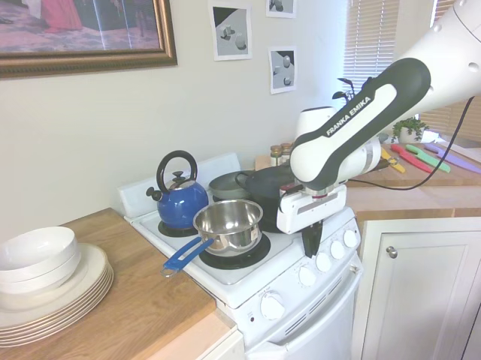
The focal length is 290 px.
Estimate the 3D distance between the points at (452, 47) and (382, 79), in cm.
7.7
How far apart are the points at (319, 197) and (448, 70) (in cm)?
34.2
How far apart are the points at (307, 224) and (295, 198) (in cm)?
7.5
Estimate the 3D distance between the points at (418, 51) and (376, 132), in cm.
10.8
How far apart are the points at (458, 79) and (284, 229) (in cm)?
38.8
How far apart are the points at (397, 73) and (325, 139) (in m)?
0.130
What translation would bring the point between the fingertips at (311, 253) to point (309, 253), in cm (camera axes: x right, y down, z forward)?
-0.8, -0.4, -0.9
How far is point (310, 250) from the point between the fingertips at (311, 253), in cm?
2.0
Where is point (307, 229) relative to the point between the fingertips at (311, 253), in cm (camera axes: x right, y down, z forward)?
-1.9, -6.6, -4.2
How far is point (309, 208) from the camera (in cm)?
64.5
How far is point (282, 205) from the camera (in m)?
0.609
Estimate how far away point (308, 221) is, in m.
0.649
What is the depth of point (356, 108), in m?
0.413
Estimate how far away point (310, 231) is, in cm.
67.2
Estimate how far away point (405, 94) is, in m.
0.366
